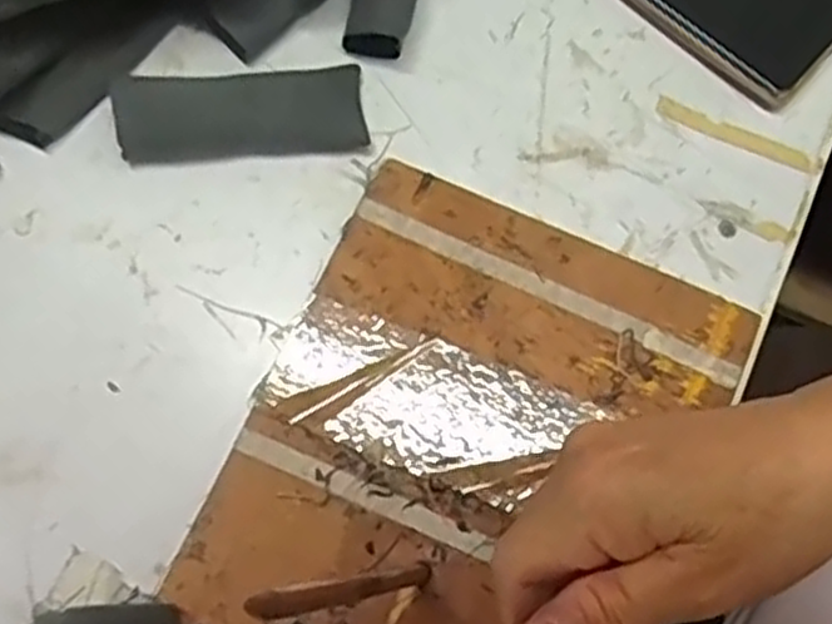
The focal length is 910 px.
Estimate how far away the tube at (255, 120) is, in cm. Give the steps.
Endpoints: (114, 122), (361, 109)
Real size ≈ 10.7 cm
Size in pixels = √((361 − 114)² + (122 − 109)²) = 247 px
Depth = focal length × real size ÷ size in pixels = 910 × 10.7 ÷ 247 = 39.4 cm
